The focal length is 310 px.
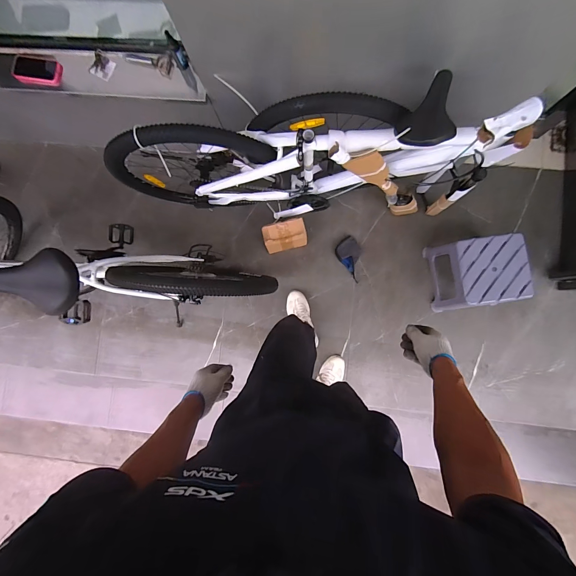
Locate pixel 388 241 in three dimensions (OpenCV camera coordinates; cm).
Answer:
(46.9, -21.7, 144.0)

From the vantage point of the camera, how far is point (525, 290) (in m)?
1.134

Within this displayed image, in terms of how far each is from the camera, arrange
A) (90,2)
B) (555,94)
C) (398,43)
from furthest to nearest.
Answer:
(555,94), (90,2), (398,43)

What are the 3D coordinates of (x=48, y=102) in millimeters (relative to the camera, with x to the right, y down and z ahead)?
(-1112, -864, 1430)

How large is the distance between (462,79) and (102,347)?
71.24 inches

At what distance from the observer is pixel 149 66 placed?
1.042 meters

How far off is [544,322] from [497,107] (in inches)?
36.97

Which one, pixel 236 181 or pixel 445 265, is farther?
pixel 445 265

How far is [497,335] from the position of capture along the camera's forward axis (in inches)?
54.20

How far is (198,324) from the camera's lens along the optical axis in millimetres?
1455

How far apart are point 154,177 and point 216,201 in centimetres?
26.1

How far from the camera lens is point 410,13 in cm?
91.7

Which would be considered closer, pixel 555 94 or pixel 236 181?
pixel 236 181

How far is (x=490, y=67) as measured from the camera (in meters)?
0.990

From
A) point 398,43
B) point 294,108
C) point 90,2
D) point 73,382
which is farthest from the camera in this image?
point 73,382

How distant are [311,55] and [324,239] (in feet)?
2.274

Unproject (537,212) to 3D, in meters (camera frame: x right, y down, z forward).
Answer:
(1.128, -0.340, 1.391)

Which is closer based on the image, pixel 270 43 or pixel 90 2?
pixel 270 43

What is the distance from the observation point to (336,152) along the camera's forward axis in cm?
88.5

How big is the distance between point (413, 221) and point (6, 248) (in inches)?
73.40

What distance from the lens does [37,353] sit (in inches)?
59.75

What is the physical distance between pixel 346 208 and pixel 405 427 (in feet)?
3.342

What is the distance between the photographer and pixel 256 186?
119.5cm
